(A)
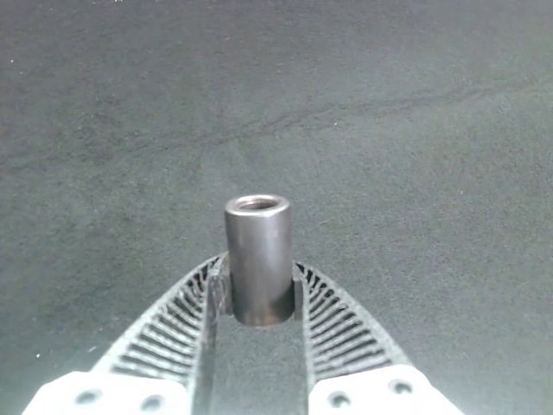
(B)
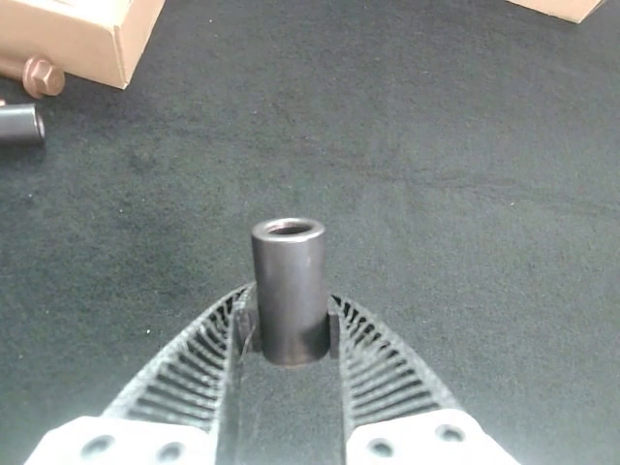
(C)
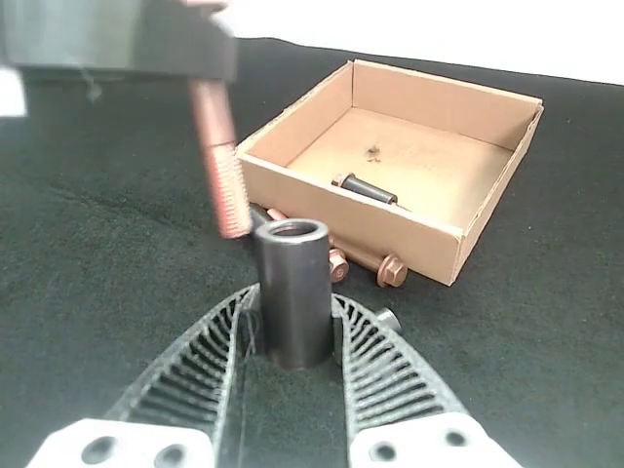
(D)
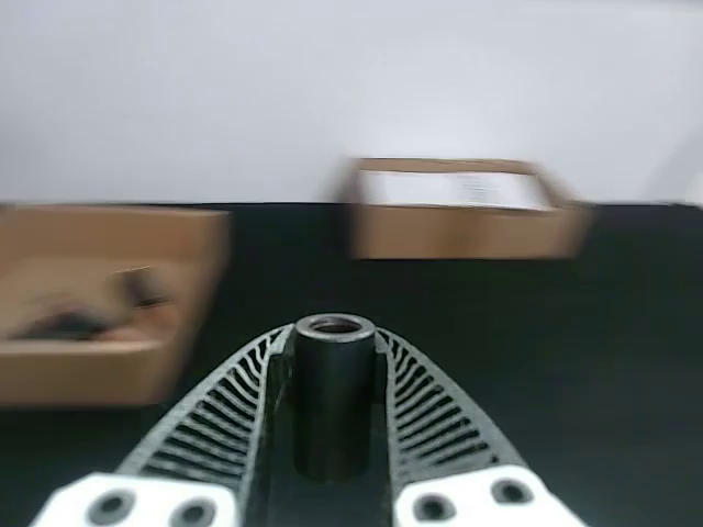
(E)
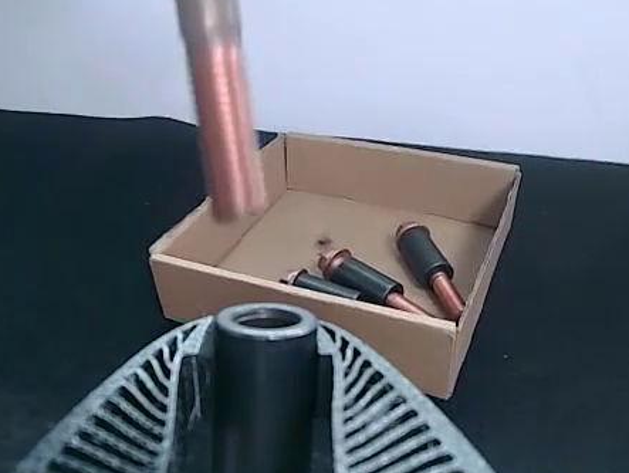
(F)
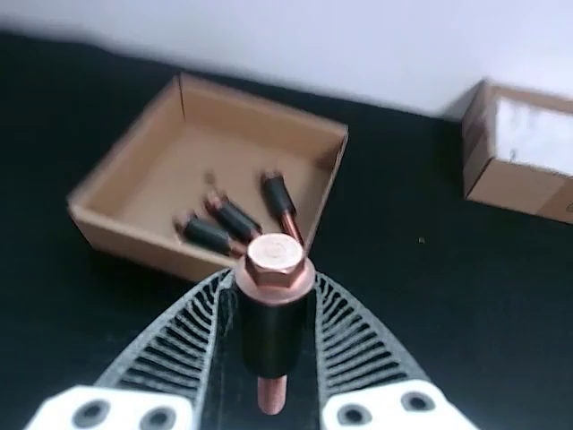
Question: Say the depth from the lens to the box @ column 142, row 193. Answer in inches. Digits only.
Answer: 12.9

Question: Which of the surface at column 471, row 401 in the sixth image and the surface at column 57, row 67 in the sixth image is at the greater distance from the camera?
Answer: surface at column 57, row 67 in the sixth image

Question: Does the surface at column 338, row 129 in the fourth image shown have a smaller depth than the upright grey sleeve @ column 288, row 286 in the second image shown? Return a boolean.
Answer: False

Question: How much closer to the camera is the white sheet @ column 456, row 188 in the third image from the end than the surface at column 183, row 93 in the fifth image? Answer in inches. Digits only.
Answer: 3.4

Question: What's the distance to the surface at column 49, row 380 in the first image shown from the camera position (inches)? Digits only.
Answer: 7.1

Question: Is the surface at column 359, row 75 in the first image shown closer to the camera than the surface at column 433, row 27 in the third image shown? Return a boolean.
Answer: True

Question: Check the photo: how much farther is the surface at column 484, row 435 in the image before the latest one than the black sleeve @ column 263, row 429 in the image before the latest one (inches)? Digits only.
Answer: 6.2

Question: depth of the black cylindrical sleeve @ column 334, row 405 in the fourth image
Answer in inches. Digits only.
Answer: 4.7

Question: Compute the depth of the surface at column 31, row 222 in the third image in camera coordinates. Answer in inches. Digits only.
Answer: 13.4

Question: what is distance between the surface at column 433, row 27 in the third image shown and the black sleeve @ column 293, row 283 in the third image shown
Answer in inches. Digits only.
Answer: 16.3

